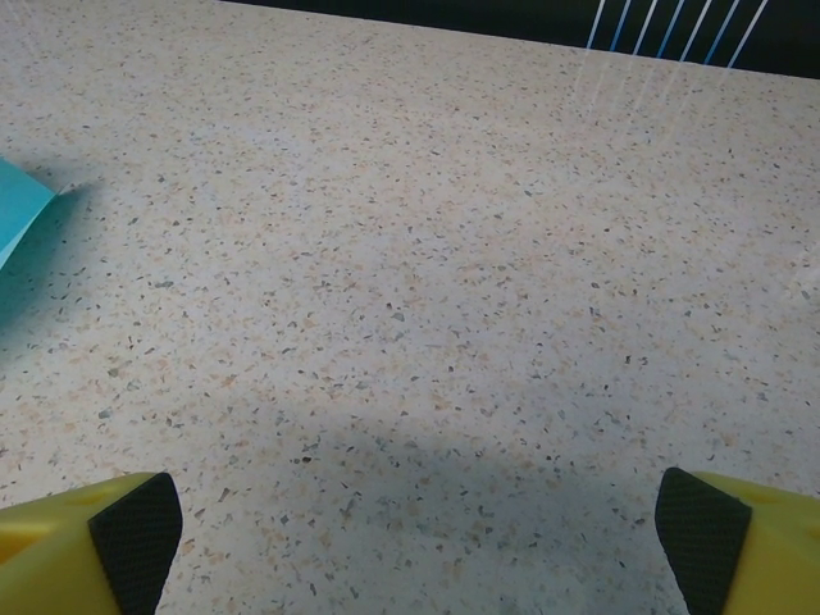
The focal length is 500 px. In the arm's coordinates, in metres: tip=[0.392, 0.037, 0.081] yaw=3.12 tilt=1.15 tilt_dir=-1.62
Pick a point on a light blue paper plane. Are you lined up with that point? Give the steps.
Light blue paper plane: at (23, 197)
Going straight down, the gripper lands at: (403, 583)
Offset right in the picture ≈ -0.167 m
Offset up in the picture ≈ 0.142 m
Picture right, in the arm's axes = (cos(yaw), sin(yaw)) = (cos(3.12), sin(3.12)) = (-1.000, 0.022)
Picture up, in the arm's axes = (-sin(yaw), cos(yaw)) = (-0.022, -1.000)
Move = offset right · picture right + offset up · picture up = -0.167 · (-1.000, 0.022) + 0.142 · (-0.022, -1.000) = (0.164, -0.146) m
New position = tip + move = (0.392, 0.037) + (0.164, -0.146) = (0.556, -0.109) m
Length of the move = √(0.164² + (-0.146)²) = 0.220 m
Lined up (within 0.02 m)? 0.220 ≥ 0.02, so no
